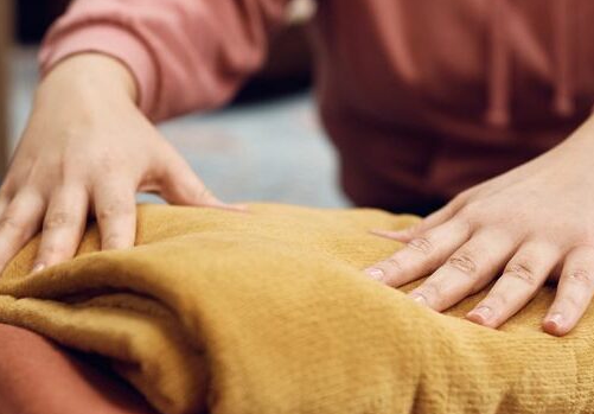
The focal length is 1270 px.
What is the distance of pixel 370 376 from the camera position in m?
0.42

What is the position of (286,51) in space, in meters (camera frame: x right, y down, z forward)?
(-0.02, -0.27, 2.20)

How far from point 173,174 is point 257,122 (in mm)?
1352

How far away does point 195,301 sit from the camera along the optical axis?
41cm

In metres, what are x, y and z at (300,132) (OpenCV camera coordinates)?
(0.01, -0.11, 1.94)

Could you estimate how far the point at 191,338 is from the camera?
0.42 m

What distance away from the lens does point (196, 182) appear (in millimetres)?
662

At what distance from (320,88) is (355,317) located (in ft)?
2.26

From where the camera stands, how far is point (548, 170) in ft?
1.94

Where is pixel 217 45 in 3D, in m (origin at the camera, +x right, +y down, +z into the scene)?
(-0.05, -0.11, 0.87)

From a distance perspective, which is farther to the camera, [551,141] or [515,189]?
[551,141]

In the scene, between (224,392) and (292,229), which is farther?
(292,229)

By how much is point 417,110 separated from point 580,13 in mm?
141

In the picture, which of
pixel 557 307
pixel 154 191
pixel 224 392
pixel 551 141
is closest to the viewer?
pixel 224 392

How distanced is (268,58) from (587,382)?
66.7 inches

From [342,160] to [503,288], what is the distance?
1.93 ft

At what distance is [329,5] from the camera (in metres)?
1.01

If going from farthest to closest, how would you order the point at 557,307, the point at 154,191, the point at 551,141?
the point at 551,141
the point at 154,191
the point at 557,307

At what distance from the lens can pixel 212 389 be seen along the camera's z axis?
41 centimetres

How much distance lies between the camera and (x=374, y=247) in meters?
0.55

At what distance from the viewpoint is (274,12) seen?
94cm

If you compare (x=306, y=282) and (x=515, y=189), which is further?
(x=515, y=189)

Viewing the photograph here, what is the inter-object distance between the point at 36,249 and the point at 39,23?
2.26 m
